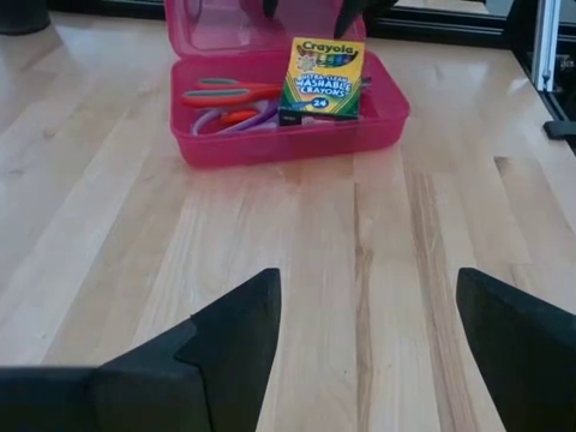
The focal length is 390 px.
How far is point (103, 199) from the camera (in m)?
0.312
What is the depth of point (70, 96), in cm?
40.1
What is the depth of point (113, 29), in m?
0.504
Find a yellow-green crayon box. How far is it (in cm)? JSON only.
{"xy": [324, 79], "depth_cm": 36.3}
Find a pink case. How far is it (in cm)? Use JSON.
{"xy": [231, 43], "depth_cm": 42.3}
